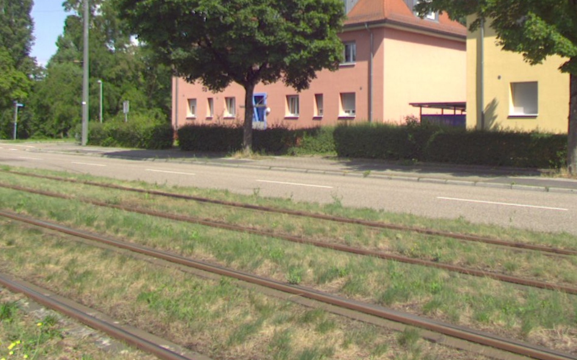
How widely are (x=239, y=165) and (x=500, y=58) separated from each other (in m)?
11.6

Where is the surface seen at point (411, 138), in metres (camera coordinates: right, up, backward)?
(4.68, 1.51, -22.82)

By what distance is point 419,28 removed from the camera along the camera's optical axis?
33060 millimetres

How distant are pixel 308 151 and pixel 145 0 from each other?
950cm

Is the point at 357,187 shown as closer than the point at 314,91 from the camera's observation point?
Yes

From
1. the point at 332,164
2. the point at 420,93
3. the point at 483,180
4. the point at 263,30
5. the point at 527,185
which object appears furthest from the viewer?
the point at 420,93

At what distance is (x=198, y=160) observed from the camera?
2857 cm

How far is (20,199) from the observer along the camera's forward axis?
11.2 meters

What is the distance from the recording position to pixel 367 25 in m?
31.9

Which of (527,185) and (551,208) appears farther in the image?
(527,185)

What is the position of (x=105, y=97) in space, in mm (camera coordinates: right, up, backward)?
(-18818, 8407, -64265)

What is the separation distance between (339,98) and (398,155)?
11.1 metres

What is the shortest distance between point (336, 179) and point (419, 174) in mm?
2921

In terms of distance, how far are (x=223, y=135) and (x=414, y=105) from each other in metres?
9.96

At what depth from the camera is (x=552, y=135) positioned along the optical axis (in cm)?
1927

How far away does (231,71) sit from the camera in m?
27.6

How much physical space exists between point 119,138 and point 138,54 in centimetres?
2720

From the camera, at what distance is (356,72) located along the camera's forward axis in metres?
33.1

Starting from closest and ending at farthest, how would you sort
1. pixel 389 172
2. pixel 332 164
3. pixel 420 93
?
pixel 389 172
pixel 332 164
pixel 420 93

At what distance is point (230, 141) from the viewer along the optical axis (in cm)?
3128

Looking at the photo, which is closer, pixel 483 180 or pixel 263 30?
pixel 483 180

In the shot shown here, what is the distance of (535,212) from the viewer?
10704mm

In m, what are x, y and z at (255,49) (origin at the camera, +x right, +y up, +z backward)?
(-1.40, 5.46, -25.94)
